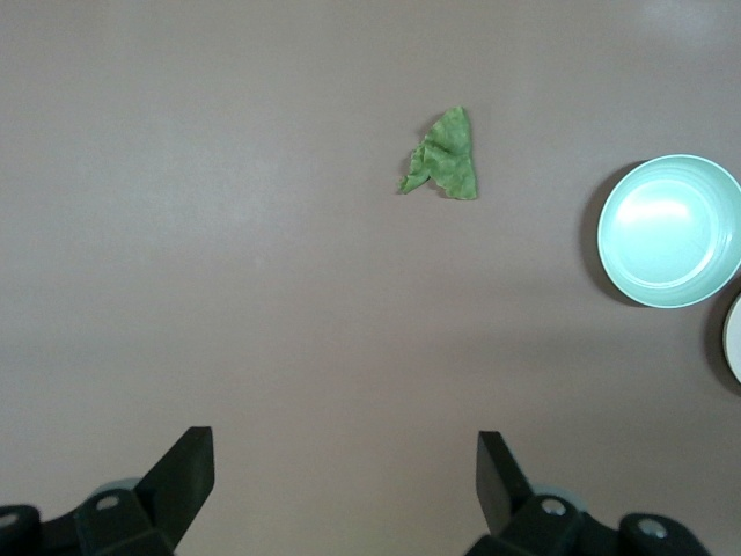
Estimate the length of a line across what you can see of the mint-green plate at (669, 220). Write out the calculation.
True size ≈ 19.8 cm
Opposite edges: (669, 155), (669, 307)
Size in the image = 307 - 155 = 152 px
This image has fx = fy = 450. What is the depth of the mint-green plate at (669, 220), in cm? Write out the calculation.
Depth = focal length * true size / size in the image = 450 * 19.8 / 152 = 58.6 cm
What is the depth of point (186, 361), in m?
0.62
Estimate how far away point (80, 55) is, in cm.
57.6
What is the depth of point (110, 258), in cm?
60.7
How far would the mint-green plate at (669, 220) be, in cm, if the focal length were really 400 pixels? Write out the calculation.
Depth = focal length * true size / size in the image = 400 * 19.8 / 152 = 52.1 cm
